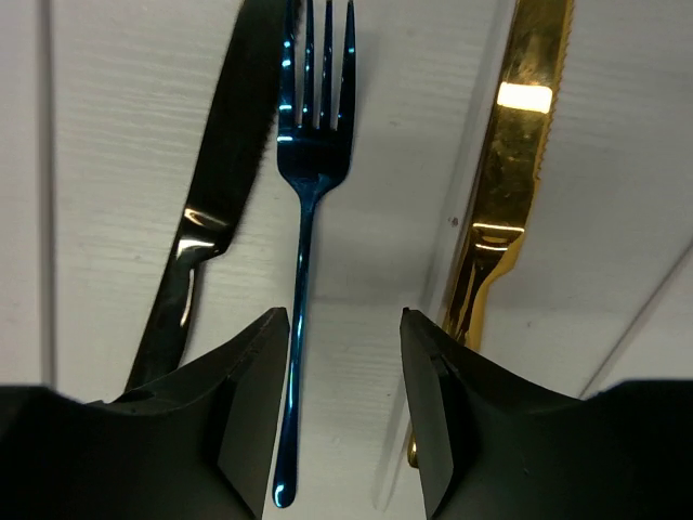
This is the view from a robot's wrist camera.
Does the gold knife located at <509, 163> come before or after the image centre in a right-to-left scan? before
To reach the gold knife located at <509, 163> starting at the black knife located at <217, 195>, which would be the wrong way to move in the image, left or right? left
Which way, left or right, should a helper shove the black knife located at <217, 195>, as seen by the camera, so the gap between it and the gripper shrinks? right
